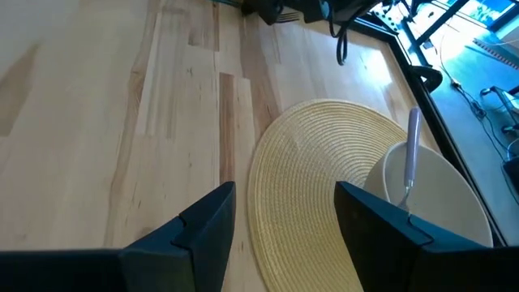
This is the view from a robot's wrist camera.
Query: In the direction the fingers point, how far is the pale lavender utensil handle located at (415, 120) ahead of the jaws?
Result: approximately 18.3 cm
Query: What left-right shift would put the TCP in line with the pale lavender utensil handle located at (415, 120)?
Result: right: 15.4 cm
